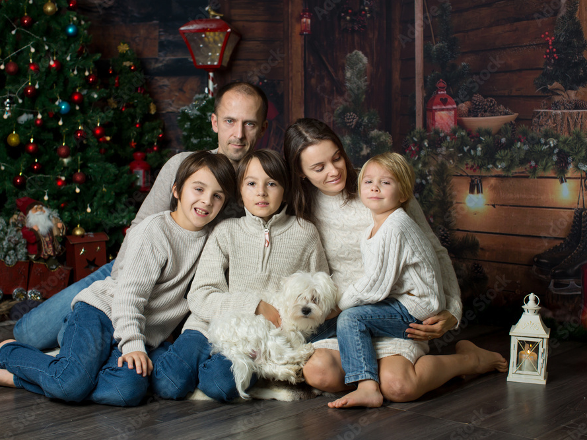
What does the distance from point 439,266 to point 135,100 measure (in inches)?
111

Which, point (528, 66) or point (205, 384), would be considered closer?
point (205, 384)

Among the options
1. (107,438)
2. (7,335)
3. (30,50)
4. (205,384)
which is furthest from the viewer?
(30,50)

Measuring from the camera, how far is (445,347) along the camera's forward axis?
9.04 ft

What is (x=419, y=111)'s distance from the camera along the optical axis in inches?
144

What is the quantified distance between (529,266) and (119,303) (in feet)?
7.74

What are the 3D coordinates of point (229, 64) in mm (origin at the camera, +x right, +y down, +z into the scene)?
(-495, -1198, 4329)

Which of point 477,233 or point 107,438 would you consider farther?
point 477,233

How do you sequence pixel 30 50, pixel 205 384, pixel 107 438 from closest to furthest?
pixel 107 438 → pixel 205 384 → pixel 30 50

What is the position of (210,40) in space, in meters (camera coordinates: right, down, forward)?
(-0.60, -1.31, 4.10)

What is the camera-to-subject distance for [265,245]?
2.20 metres

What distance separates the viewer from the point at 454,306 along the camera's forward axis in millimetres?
2206

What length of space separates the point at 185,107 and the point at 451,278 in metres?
2.83

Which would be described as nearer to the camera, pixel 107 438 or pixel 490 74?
pixel 107 438

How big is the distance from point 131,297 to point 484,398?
4.41 feet

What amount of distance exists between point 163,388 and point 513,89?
255 cm

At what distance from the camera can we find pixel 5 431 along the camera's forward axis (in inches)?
67.7

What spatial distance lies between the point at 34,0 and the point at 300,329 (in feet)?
9.39

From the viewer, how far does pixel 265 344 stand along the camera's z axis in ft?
6.56

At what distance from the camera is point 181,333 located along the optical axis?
225 cm

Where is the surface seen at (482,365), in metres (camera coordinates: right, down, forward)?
(0.77, 0.60, 2.31)

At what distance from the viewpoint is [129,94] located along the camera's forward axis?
410 centimetres

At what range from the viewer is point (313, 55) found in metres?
4.05
